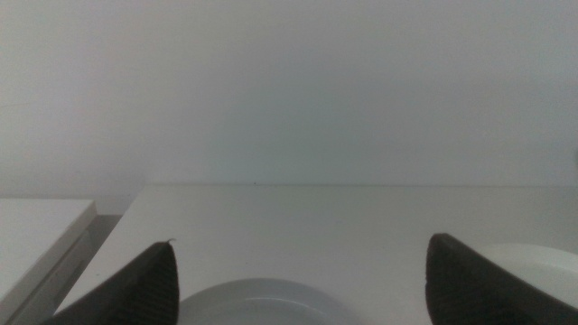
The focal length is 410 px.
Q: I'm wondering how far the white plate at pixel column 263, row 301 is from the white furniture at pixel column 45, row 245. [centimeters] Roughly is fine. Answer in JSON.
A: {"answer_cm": 28}
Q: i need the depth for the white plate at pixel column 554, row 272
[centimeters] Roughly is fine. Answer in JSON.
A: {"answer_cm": 45}
